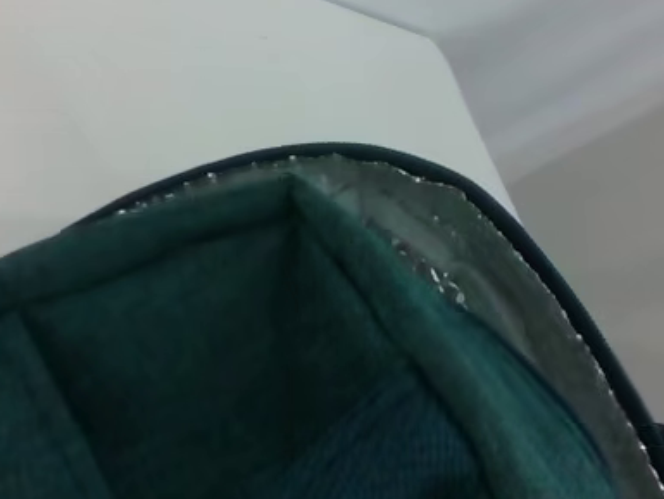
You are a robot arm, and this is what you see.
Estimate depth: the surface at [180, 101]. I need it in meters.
~0.533 metres.
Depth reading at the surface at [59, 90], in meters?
~0.453 metres.
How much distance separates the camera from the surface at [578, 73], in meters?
~1.198 metres.
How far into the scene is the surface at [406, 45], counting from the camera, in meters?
~0.845 metres.
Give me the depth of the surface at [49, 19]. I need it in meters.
~0.469 metres.
